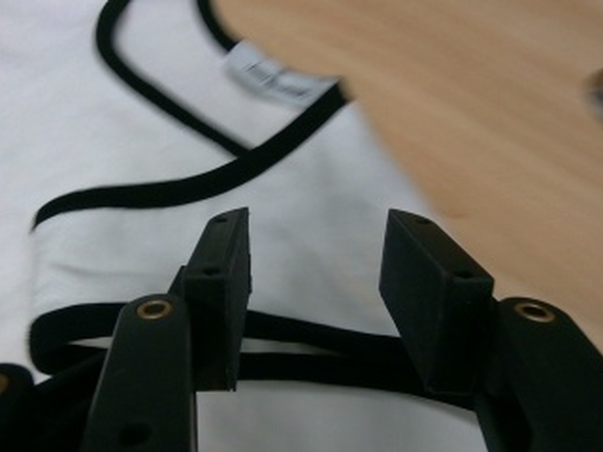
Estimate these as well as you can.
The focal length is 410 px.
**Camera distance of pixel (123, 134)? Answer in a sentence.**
In this image, the depth of pixel (123, 134) is roughly 154 millimetres.

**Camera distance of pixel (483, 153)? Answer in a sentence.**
In this image, the depth of pixel (483, 153) is roughly 166 millimetres.

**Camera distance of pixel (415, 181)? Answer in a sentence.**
In this image, the depth of pixel (415, 181) is roughly 157 millimetres.

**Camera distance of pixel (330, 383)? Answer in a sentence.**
In this image, the depth of pixel (330, 383) is roughly 122 millimetres.

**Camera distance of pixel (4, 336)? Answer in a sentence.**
In this image, the depth of pixel (4, 336) is roughly 117 millimetres.

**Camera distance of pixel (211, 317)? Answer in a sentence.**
In this image, the depth of pixel (211, 317) is roughly 73 millimetres.

